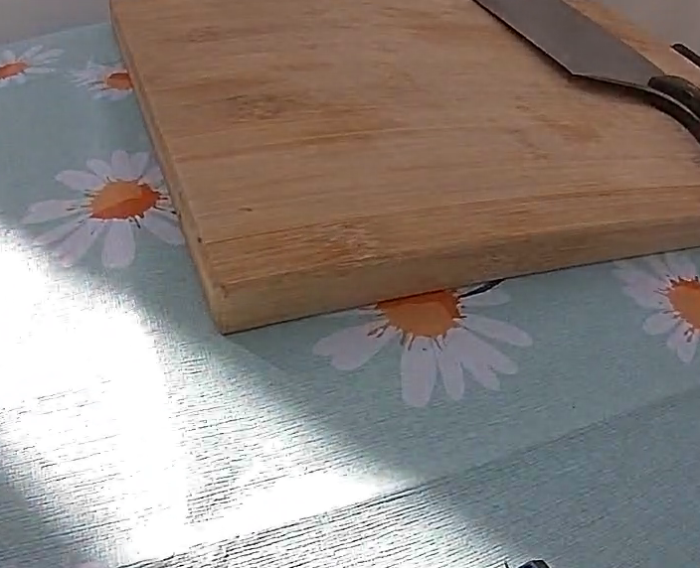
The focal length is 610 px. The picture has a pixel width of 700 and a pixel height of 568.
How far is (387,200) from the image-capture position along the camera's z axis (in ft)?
0.574

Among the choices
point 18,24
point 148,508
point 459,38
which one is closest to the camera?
point 148,508

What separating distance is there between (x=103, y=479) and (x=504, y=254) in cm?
12.3

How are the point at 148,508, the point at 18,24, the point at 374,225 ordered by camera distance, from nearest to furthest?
the point at 148,508, the point at 374,225, the point at 18,24

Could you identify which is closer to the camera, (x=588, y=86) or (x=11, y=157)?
(x=11, y=157)

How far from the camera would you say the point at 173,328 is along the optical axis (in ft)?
0.495

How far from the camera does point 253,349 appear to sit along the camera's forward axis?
0.490ft

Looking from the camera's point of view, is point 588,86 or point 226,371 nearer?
point 226,371

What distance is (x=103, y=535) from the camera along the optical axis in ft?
0.354

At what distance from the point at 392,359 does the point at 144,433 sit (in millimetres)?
63

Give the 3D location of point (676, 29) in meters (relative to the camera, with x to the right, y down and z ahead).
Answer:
(0.433, -0.348, 0.670)

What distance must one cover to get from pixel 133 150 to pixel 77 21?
0.667ft

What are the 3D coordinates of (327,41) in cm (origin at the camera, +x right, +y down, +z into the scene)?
(-0.7, -11.0, 26.0)

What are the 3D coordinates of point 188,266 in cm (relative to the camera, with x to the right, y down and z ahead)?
(-4.5, -0.5, 16.8)

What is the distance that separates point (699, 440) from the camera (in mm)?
149

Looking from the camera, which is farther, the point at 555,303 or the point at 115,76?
the point at 115,76

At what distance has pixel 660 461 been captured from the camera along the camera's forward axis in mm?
142

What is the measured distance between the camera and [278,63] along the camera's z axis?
0.237 meters

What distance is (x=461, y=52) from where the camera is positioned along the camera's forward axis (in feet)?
0.895

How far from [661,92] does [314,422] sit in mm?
246

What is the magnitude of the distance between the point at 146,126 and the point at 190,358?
110 millimetres

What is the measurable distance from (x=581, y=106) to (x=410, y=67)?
0.250 feet

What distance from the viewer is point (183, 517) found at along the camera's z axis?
0.374 ft
